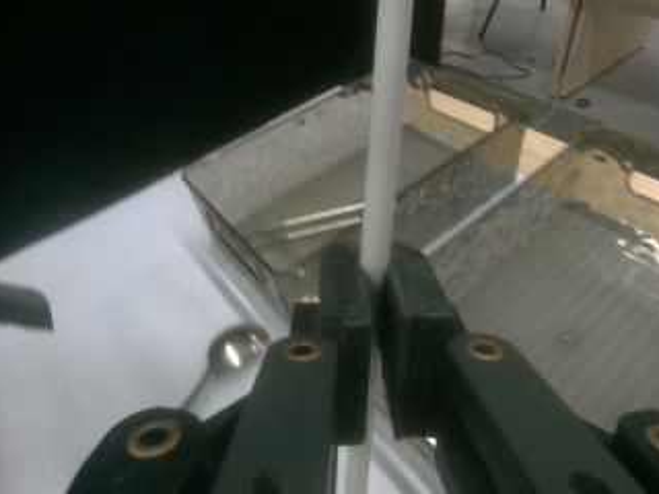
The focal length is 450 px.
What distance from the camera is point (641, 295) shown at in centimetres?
31.9

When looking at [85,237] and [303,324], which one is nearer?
[303,324]

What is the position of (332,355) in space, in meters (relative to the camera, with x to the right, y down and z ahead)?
(0.001, 0.017, 0.069)

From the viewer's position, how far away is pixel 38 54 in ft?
2.795

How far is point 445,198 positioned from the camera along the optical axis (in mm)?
356

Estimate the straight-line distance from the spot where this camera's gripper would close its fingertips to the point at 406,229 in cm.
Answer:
23.8

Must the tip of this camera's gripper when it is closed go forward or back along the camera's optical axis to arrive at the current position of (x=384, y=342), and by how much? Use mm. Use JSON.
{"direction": "back", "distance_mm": 24}

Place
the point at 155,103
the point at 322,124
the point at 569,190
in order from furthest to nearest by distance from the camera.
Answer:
the point at 155,103
the point at 322,124
the point at 569,190

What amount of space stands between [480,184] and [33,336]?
0.395 meters

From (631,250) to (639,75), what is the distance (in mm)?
1851

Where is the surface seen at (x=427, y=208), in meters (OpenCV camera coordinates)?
(0.076, -0.029, 0.347)

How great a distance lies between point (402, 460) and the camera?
0.267m

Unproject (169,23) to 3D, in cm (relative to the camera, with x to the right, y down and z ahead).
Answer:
(-35.2, -49.4, 98.4)

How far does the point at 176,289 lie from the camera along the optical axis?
384mm

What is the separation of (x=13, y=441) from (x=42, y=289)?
0.143 m

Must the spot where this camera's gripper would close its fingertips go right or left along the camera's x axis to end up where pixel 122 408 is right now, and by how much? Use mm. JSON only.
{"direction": "left", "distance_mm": 155}

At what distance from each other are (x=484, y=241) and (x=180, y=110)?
98.9 centimetres

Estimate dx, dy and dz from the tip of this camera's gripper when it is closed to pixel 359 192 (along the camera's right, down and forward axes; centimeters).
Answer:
(2.1, -6.0, 32.6)

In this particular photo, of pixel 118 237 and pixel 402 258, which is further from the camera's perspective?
pixel 118 237

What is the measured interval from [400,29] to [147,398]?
31.3 centimetres

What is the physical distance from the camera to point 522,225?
0.342 meters

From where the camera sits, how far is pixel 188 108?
44.30 inches

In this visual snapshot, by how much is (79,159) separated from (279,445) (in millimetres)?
1139

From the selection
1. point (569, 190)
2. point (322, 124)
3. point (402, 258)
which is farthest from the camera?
point (322, 124)

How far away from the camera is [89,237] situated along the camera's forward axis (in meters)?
0.445

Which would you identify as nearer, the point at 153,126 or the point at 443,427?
the point at 443,427

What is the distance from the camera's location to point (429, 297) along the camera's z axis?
80 mm
